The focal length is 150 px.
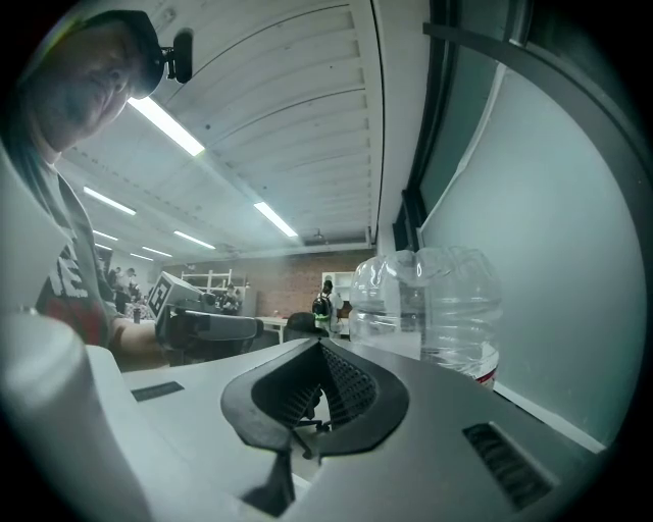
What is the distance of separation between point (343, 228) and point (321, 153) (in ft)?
6.305

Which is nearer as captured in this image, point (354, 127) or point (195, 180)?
point (354, 127)

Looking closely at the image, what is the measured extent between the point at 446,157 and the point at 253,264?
452.4 centimetres

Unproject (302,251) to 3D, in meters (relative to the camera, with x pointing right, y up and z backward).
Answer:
(-0.540, 0.279, -3.787)

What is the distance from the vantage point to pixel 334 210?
271.8 centimetres

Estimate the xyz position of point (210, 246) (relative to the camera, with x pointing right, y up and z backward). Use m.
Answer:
(-2.855, 0.414, -3.387)

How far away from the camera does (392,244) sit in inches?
98.22

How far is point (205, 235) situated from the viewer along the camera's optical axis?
3224 millimetres

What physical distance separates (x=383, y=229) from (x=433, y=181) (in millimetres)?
1417

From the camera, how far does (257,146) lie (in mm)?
1419

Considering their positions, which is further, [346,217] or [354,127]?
[346,217]

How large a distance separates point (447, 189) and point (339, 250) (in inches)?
114.90

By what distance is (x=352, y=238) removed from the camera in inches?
148.23

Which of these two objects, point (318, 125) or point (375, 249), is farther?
point (375, 249)

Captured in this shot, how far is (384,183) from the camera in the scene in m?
1.687

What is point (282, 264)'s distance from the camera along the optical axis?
158.19 inches

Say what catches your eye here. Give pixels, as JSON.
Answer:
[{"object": "bottle", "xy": [439, 307]}]

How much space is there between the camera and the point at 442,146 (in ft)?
2.889
